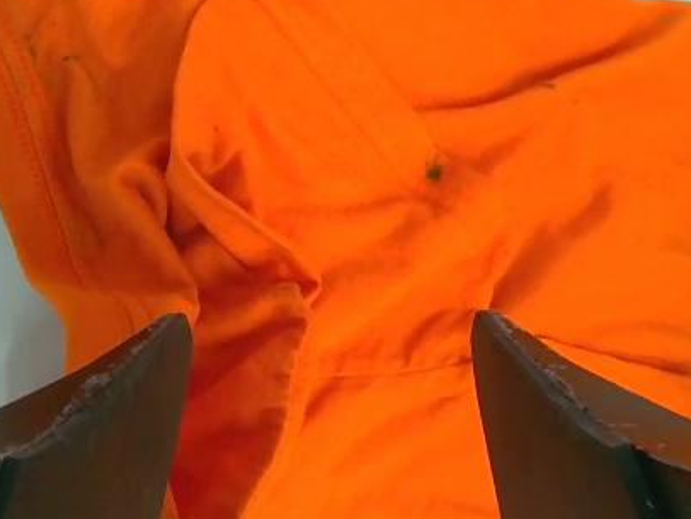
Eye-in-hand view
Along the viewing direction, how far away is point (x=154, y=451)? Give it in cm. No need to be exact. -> 12cm
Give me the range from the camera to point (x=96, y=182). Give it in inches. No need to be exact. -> 8in
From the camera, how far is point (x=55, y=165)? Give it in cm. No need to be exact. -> 20cm
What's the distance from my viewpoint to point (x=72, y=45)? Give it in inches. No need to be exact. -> 8in
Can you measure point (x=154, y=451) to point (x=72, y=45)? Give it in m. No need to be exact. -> 0.13m
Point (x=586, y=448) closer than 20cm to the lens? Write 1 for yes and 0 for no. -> 1
